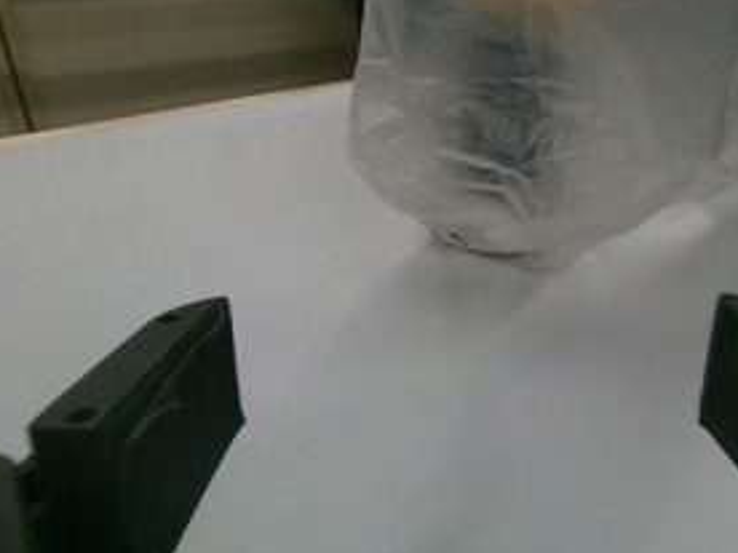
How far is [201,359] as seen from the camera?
86mm

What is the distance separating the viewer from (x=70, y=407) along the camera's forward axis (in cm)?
6.7

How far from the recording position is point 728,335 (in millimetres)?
88

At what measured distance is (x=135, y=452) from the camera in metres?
0.068

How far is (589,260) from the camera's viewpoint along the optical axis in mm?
309

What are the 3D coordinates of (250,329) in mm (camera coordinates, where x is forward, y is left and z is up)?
(256, 51, -23)

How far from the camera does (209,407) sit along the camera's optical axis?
8.9 centimetres

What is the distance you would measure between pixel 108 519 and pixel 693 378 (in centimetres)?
23.3

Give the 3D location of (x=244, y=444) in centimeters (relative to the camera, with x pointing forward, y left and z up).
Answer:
(20.4, 4.3, -5.8)

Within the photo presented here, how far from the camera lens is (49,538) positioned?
0.215 ft

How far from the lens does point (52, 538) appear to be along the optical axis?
66mm

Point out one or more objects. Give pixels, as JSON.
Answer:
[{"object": "bag", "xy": [557, 100]}]

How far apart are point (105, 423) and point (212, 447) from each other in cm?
2.7
